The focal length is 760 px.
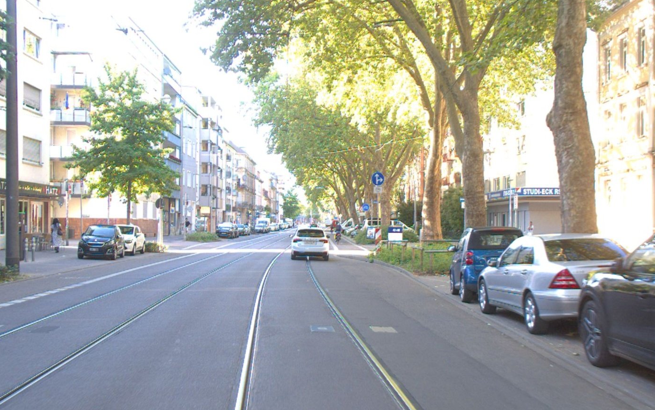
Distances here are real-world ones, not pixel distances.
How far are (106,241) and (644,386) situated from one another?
28.7 m

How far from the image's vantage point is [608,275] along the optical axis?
28.4 ft

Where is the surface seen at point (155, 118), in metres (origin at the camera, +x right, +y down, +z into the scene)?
(-10.33, -4.94, 45.78)

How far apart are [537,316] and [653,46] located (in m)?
30.5

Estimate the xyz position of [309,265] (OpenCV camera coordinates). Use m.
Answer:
(-0.70, 2.24, 29.74)

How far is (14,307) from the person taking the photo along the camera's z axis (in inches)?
571

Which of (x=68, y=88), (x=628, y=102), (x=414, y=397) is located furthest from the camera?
(x=68, y=88)

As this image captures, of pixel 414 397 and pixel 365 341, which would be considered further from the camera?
pixel 365 341

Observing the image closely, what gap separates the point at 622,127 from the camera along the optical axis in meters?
42.0

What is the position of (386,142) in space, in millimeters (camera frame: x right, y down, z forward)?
(5446, -5451, 70703)

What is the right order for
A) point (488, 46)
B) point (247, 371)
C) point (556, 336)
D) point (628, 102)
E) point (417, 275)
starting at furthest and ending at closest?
point (628, 102) > point (417, 275) > point (488, 46) > point (556, 336) > point (247, 371)

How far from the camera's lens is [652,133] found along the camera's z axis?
123 feet

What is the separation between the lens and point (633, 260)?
8.14 metres

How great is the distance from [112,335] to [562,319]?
6590 mm

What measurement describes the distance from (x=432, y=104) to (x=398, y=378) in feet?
129

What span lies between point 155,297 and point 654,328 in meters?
11.1

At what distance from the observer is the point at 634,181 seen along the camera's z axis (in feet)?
131

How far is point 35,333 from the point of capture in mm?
10782

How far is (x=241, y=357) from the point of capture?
8938 mm

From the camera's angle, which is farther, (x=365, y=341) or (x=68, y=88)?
(x=68, y=88)

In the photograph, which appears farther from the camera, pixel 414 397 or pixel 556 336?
pixel 556 336

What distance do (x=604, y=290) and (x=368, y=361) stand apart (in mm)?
2740

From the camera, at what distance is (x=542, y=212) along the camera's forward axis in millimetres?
59202
